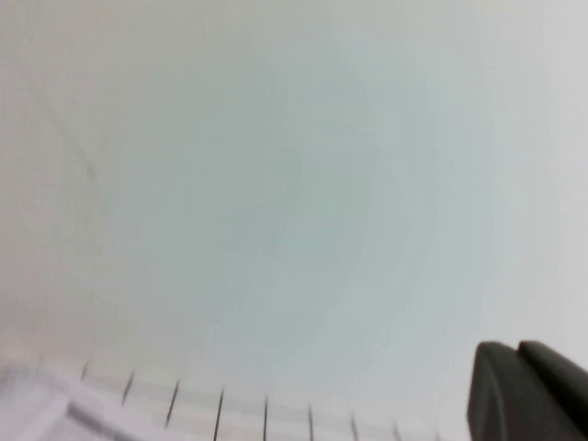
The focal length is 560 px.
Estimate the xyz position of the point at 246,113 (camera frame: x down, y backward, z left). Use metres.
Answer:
(-0.114, -0.533, 0.044)

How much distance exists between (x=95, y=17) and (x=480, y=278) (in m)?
0.454

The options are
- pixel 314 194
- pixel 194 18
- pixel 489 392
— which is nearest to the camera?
pixel 489 392

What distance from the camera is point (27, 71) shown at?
21.03 inches

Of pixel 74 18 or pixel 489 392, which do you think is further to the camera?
pixel 74 18

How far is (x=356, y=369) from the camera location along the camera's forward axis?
2.004 ft

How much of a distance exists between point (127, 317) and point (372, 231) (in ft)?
0.894

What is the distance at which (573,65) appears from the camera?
1.721 ft

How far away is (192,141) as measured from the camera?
54.5cm

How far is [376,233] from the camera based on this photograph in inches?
22.45

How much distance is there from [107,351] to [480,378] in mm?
548

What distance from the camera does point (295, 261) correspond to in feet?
1.893

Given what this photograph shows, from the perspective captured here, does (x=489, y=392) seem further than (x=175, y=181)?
No

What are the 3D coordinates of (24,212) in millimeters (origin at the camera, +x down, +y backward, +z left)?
(-20, -567, 271)

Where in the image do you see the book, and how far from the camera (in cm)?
(37, 404), 50.5 cm

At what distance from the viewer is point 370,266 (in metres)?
0.580

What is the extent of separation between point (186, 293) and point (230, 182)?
128 millimetres

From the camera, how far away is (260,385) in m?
0.611
